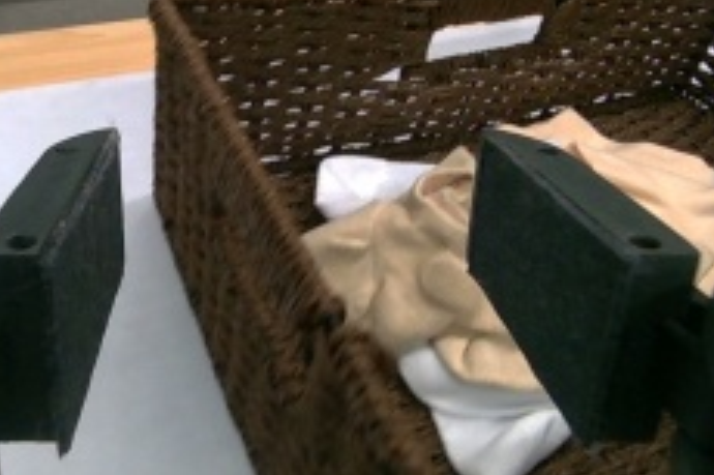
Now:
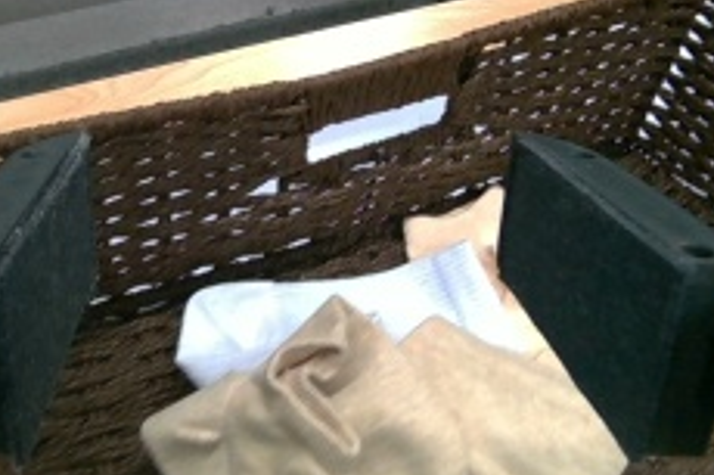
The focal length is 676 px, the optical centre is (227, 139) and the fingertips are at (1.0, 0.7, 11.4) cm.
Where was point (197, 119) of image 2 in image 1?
[354, 0]
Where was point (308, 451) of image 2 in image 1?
[449, 249]
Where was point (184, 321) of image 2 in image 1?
[318, 177]
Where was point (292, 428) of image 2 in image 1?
[436, 232]
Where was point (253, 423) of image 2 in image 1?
[398, 232]
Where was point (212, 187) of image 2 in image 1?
[350, 67]
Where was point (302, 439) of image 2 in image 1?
[444, 240]
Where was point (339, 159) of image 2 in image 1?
[451, 61]
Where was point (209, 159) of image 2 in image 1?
[353, 41]
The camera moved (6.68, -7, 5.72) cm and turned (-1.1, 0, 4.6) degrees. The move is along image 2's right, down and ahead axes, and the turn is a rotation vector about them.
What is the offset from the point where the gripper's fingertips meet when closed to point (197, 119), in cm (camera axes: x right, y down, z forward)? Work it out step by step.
Same point in image 1: (354, 0)
Lens distortion: small
Without the rotation = (354, 0) rotated by (1.1, 0, -4.6) degrees = (342, -23)
Shift in x = 342 - 197 = 145 px
Pixels from centre = 342 - 227 = 115 px
Depth = (focal length × move right - pixels from centre × move ahead) / shift = (676 × 6.68 - 115 × 5.72) / 145 = (4515.68 - 657.8) / 145 = 3857.88 / 145 = 26.6 cm
Right of the camera = (x - centre x) × depth / focal length = (197 - 227) × 26.6 / 676 = -1.2 cm
Down from the camera = (y - centre y) × depth / focal length = (119 - 139) × 26.6 / 676 = -0.8 cm
From the fingertips = (right, down, depth) - fingertips = (-1.2, -0.8, 26.6) - (1.0, 0.7, 11.4) = (-2.2, -1.5, 15.2) cm
Would the fingertips close on that exact spot? no
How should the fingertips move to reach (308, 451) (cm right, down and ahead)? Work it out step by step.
Same point in image 1: (449, 249)
Lens distortion: small
Without the rotation = (449, 249) rotated by (1.1, 0, -4.6) degrees = (456, 218)
Shift in y = 218 - 451 = -233 px
Pixels from centre = 218 - 139 = 79 px
Depth = (focal length × move down - pixels from centre × move ahead) / shift = (676 × (-7) - 79 × 5.72) / (-233) = (-4732 - 451.88) / (-233) = -5183.88 / (-233) = 22.2 cm
Right of the camera = (x - centre x) × depth / focal length = (308 - 227) × 22.2 / 676 = 2.7 cm
Down from the camera = (y - centre y) × depth / focal length = (451 - 139) × 22.2 / 676 = 10.2 cm
From the fingertips = (right, down, depth) - fingertips = (2.7, 10.2, 22.2) - (1.0, 0.7, 11.4) = (1.7, 9.5, 10.8) cm
Would the fingertips close on that exact spot? no
